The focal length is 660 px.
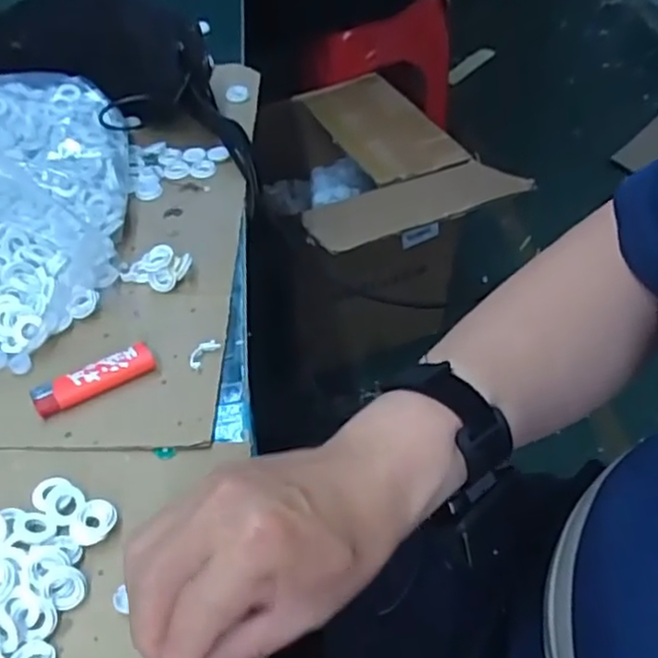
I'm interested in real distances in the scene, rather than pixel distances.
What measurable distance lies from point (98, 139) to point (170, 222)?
0.331 feet

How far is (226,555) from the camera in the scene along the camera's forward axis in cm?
26.2

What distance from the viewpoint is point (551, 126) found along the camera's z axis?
2050mm

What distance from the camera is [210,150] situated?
61.6cm

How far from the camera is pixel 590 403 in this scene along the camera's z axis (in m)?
0.41

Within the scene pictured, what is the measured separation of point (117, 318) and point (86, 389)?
2.85 inches

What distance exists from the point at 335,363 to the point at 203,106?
2.708 feet

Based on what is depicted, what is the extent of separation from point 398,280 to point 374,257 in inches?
2.81

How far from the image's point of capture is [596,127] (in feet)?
6.66

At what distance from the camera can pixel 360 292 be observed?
1.30m

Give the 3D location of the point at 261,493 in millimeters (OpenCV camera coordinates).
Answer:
(-30, 71, 277)

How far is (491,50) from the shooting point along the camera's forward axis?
237.6cm

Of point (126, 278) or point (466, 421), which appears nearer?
point (466, 421)

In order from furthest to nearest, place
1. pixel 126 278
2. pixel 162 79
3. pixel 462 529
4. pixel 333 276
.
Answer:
pixel 333 276 → pixel 162 79 → pixel 126 278 → pixel 462 529

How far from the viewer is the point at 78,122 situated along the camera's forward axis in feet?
1.93

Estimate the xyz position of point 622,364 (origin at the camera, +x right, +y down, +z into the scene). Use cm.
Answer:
(16.9, 2.4, 41.2)

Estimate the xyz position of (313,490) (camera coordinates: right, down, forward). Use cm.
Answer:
(-0.8, 7.2, 29.0)

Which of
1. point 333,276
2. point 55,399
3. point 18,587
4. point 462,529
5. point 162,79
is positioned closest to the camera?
point 18,587

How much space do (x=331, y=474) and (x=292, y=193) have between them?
1.16 meters

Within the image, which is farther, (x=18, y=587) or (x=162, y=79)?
(x=162, y=79)

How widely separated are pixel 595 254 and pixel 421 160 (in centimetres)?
81.6

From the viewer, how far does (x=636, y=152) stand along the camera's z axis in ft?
6.36

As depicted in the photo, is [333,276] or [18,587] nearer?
[18,587]
